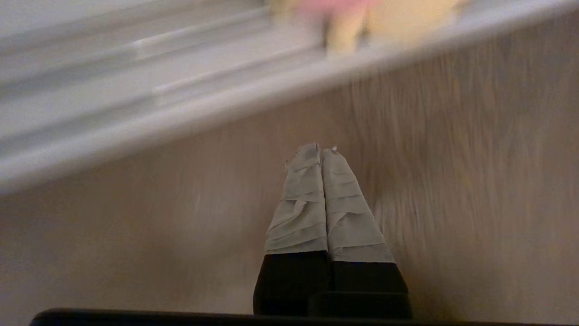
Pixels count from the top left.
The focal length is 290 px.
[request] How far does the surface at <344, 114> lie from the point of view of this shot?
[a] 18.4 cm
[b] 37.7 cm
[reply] b
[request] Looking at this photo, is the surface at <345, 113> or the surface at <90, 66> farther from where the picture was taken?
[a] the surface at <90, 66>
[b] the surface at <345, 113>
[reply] b
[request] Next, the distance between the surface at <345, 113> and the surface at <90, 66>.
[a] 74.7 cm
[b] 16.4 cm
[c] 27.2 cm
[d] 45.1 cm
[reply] c
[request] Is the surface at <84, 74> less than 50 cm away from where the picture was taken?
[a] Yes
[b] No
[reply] a
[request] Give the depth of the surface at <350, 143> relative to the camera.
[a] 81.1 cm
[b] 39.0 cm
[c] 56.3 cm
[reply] b
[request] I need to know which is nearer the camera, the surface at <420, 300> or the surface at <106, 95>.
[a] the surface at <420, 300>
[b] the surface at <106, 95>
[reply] b
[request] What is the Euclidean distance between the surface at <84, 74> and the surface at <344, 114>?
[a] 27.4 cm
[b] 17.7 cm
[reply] a
